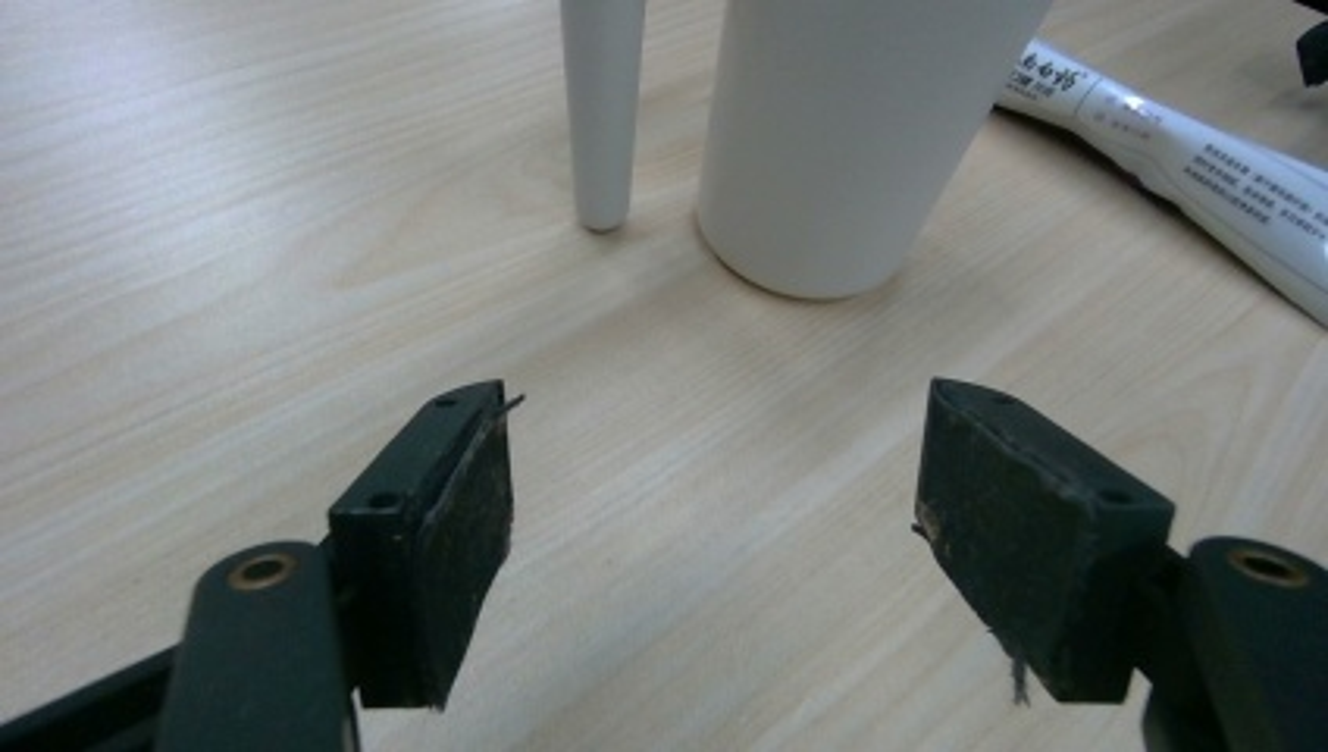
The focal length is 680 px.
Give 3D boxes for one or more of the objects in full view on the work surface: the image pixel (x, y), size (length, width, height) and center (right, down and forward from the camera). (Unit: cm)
black plastic part: [1047, 540], [4.7, 1.0, 8.6], [4.8, 3.5, 11.7] cm

